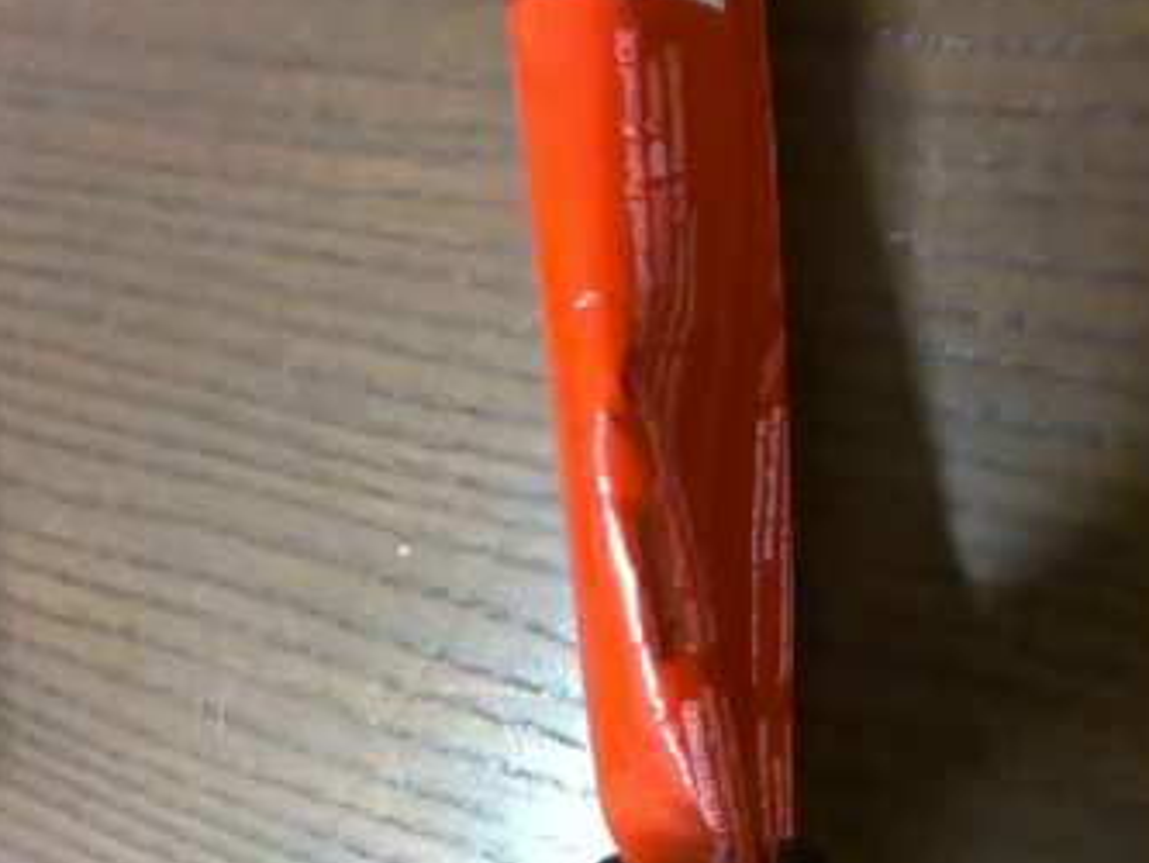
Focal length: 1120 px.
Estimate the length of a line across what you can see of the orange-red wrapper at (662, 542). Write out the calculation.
Actual size: about 1.7 cm
Edge pixels: (569, 549), (789, 533)
Apparent size = sqrt((789 - 569)^2 + (549 - 533)^2) = 221 px
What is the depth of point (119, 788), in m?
0.14
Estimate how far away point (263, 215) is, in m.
0.11
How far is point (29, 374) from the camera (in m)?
0.13
